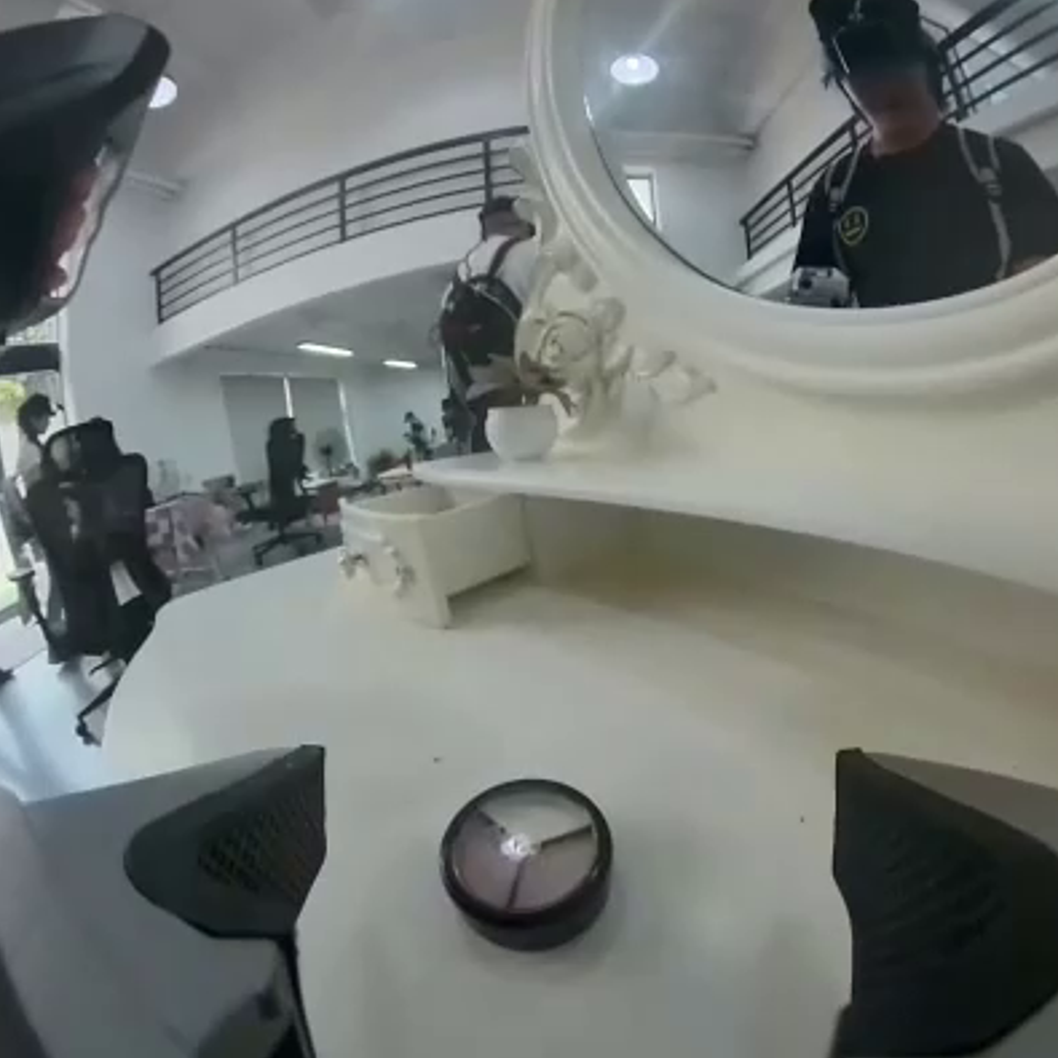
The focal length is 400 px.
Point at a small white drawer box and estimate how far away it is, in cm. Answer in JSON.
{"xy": [432, 545], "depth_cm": 23.6}
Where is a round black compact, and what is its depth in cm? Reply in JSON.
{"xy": [523, 861], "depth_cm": 8.8}
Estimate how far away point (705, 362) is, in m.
0.270
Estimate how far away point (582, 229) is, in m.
0.292
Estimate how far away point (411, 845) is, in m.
0.107
